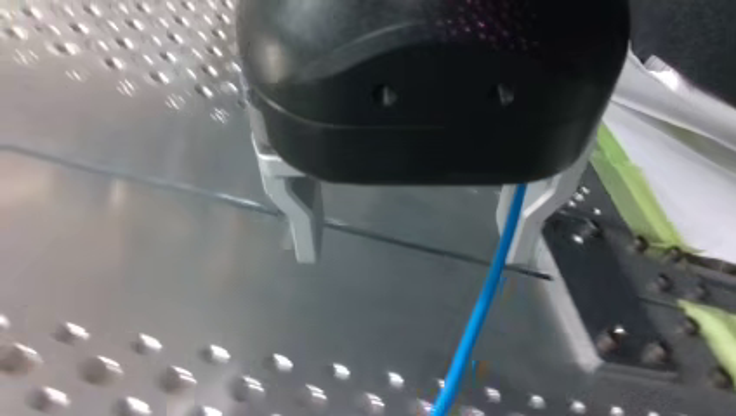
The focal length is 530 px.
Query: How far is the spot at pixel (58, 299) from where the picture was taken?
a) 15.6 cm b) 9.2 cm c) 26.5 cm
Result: a
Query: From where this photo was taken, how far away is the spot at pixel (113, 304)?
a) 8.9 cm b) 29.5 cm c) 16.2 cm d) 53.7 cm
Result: c
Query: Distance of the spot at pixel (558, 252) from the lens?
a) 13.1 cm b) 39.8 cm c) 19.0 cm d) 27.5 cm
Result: d
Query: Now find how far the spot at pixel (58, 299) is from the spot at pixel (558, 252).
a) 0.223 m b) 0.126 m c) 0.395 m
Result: a
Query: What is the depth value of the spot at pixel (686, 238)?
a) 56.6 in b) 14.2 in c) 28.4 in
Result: b
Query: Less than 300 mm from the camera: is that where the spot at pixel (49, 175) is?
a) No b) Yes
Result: b
